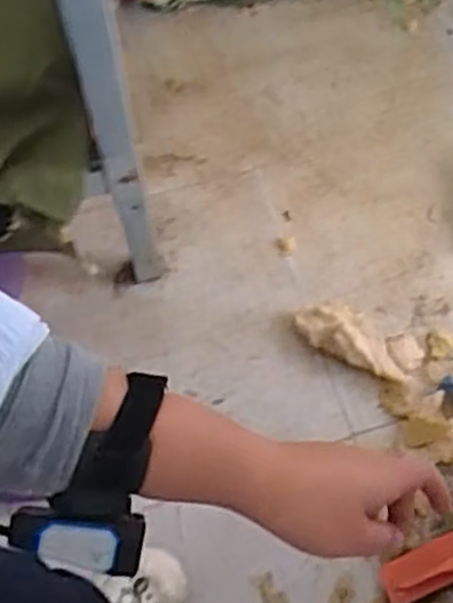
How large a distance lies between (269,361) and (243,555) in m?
0.318

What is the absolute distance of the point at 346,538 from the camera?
42.2 cm

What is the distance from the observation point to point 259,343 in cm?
134.5

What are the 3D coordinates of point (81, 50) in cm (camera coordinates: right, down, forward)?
(-17.3, -30.2, 85.5)

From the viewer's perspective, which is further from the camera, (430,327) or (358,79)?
(358,79)

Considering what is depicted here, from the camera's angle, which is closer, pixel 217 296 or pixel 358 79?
pixel 217 296

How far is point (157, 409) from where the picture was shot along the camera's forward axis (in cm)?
40.4

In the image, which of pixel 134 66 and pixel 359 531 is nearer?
pixel 359 531

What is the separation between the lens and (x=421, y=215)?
1401 millimetres

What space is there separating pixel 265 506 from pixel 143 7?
4.534 feet

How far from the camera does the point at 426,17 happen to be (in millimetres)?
1611

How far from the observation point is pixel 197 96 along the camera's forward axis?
150.7cm

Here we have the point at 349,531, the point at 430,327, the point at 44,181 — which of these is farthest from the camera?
the point at 430,327

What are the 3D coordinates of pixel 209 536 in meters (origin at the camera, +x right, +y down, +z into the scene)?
(-0.022, 0.364, 1.222)

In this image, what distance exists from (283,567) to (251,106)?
2.870 ft

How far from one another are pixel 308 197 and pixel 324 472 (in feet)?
3.521

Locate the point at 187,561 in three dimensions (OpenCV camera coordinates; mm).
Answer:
(-57, 399, 1218)

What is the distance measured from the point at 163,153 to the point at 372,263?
0.490 meters

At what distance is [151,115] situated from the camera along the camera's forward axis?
150.7 cm

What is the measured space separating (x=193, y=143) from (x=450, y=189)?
538 millimetres

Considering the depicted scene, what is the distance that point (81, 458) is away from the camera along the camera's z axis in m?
0.387

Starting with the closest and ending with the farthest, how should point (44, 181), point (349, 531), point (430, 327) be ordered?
1. point (349, 531)
2. point (44, 181)
3. point (430, 327)

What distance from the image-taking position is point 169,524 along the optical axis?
48.26 inches
